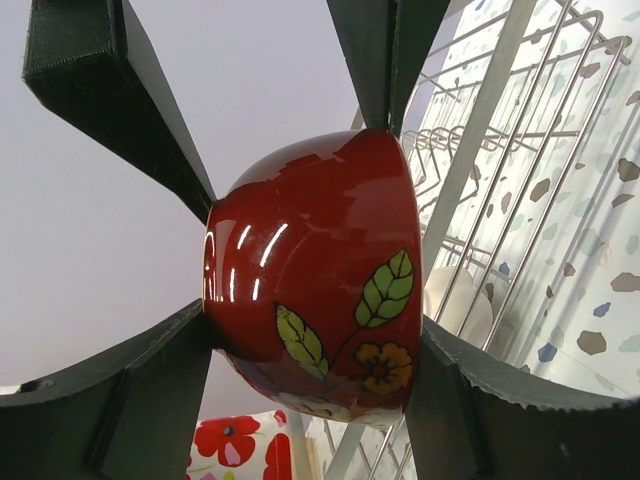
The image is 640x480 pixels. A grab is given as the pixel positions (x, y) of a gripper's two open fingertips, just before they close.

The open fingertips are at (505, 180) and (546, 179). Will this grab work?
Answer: Yes

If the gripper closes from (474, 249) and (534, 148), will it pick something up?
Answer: Yes

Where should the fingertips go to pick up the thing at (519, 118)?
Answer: [[509, 180], [541, 176]]

